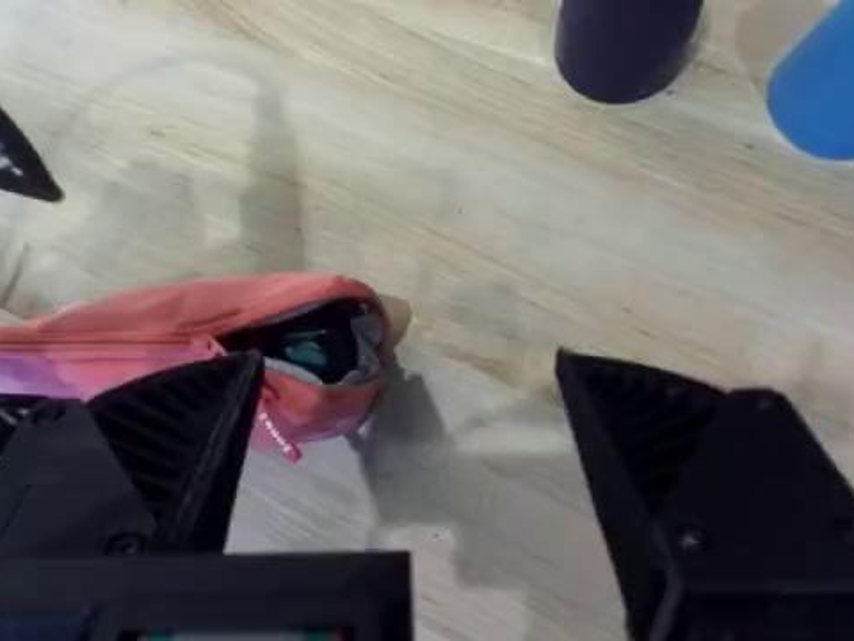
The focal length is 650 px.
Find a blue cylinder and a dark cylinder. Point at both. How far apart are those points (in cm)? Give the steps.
Blue cylinder: at (853, 75), depth ≈ 30.3 cm
Dark cylinder: at (628, 43), depth ≈ 32.8 cm
Offset across the image ≈ 9.9 cm
Depth offset = 32.8 - 30.3 = 2.5 cm
Distance = sqrt(offset across the image^2 + depth offset^2) = sqrt(9.9^2 + 2.5^2) = 10.2 cm
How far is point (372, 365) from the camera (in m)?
0.339
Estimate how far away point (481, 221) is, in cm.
38.1
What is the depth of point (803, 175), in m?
0.356
